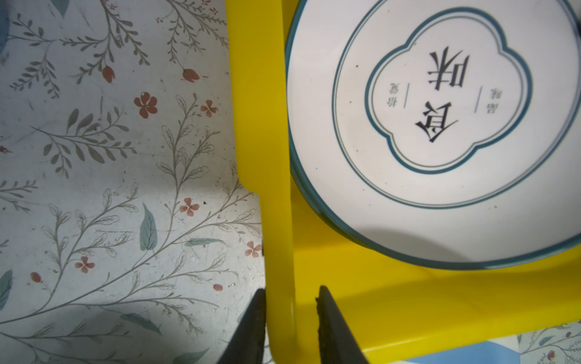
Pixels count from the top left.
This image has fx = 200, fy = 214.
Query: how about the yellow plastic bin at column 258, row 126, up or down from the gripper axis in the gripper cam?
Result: up
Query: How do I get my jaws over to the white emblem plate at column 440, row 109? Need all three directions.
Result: 9.8 centimetres to the right, 6.8 centimetres up and 7.3 centimetres forward
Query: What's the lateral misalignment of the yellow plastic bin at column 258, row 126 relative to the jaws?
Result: 1.1 centimetres to the left
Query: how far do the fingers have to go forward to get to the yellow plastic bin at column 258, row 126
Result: 1.5 centimetres
